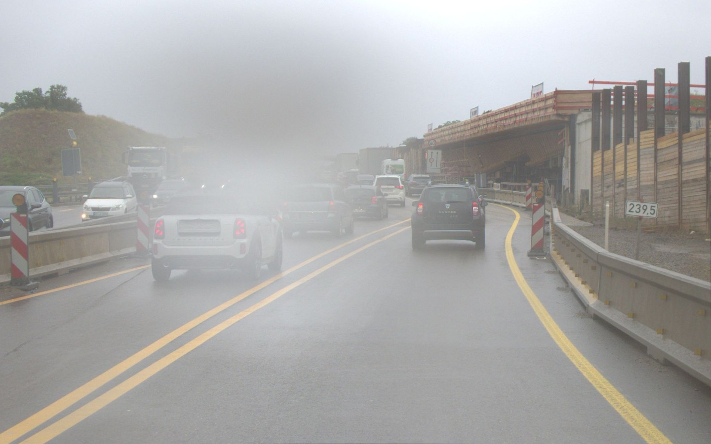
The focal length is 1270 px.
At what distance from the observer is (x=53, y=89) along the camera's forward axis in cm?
1999

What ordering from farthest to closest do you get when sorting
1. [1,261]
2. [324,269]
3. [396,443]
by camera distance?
[324,269] > [1,261] > [396,443]

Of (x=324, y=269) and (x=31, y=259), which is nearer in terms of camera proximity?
(x=31, y=259)

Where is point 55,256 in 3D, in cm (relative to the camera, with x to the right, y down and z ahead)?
(-473, 62, 2015)

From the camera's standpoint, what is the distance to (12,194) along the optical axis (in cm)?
1988

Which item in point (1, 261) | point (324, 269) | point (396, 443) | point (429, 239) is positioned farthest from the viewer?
point (429, 239)

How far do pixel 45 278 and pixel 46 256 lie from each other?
34 centimetres

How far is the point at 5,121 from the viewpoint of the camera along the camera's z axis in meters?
19.8

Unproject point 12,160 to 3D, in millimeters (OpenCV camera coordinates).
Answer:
(-5356, -890, 19974)

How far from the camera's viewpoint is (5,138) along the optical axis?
19866 mm

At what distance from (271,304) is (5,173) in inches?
215

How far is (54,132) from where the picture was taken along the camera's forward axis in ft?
65.8

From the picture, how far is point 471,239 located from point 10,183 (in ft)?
45.7

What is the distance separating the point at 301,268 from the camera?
24527mm

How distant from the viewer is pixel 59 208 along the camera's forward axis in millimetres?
20407

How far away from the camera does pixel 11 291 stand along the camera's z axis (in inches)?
774

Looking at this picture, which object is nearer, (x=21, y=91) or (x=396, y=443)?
(x=396, y=443)

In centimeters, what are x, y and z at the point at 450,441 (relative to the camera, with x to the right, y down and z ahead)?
(61, 139, 792)

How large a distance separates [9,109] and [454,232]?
13.1 m

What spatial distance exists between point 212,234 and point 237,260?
586 mm

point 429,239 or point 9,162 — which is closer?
point 9,162

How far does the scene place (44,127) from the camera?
19949 mm

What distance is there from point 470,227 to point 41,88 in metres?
12.3
